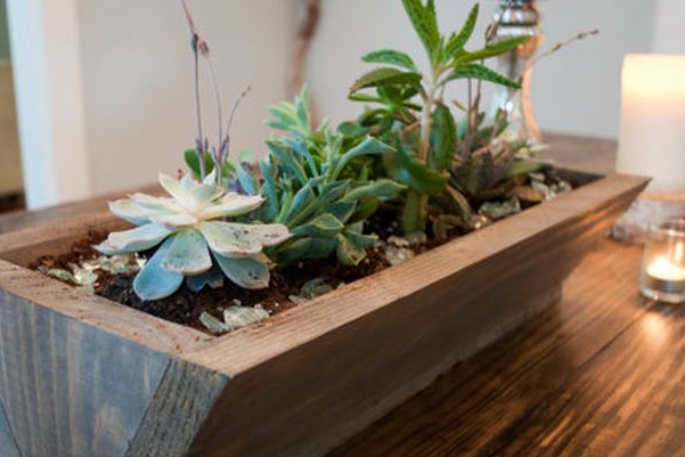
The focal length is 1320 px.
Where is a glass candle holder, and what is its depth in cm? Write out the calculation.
Pixel: (671, 261)
Opposite edges: (660, 300), (683, 220)
Size in the image = sqrt((683 - 660)^2 + (300 - 220)^2) = 83 px
Physical size ≈ 6.8 cm
Depth = focal length * physical size / size in the image = 1320 * 6.8 / 83 = 108.1 cm
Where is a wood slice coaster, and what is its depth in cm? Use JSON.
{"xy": [679, 207], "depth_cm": 122.9}
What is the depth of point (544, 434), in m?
0.857
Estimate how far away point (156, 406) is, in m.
0.690
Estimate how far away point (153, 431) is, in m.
0.697
